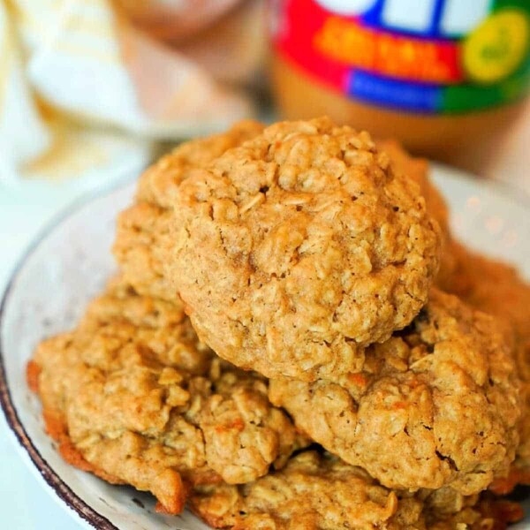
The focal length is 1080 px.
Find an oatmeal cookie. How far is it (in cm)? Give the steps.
Position in the image: (338, 501)
Edges: (193, 495), (521, 511)
Size in the image = √((521 − 193)² + (511 − 495)²) = 328 px
Real size ≈ 7.9 cm
Distance from the camera = focal length × real size / size in the image = 1080 × 7.9 / 328 = 26.0 cm
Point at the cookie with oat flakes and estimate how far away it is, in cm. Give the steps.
Position in the image: (299, 251)
Edges: (170, 277), (435, 222)
Size in the image = √((435 − 170)² + (277 − 222)²) = 271 px
Real size ≈ 6.1 cm
Distance from the camera = focal length × real size / size in the image = 1080 × 6.1 / 271 = 24.3 cm
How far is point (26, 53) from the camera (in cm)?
37.6
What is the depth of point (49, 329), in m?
0.30
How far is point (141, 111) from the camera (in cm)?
39.0
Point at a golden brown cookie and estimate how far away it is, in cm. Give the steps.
Position in the image: (155, 401)
Edges: (39, 345), (283, 462)
Size in the image = √((283 − 39)² + (462 − 345)²) = 271 px
Real size ≈ 6.6 cm
Distance from the camera = focal length × real size / size in the image = 1080 × 6.6 / 271 = 26.3 cm
